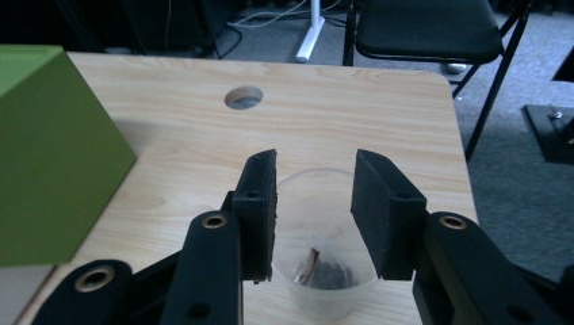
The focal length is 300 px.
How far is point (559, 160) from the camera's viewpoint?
3.209ft

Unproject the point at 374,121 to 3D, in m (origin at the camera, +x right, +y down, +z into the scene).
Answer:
(0.098, -0.046, 0.327)

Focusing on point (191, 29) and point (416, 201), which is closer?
point (416, 201)

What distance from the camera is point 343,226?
0.618ft

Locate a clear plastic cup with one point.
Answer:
(325, 271)

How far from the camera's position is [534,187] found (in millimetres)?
943

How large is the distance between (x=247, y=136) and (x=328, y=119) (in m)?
0.094

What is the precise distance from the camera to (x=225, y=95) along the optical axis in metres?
0.385

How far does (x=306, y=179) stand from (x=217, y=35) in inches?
68.23

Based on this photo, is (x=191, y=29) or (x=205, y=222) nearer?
(x=205, y=222)

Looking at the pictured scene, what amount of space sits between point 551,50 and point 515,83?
1.210ft

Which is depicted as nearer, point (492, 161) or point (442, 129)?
point (442, 129)

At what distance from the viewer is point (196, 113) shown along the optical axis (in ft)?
1.200

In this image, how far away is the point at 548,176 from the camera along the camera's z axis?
96.3 cm

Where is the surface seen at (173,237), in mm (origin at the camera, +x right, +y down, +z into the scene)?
(-97, 65, 253)

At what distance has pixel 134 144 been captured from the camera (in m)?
0.338

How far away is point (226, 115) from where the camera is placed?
357mm

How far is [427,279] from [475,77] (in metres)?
1.579
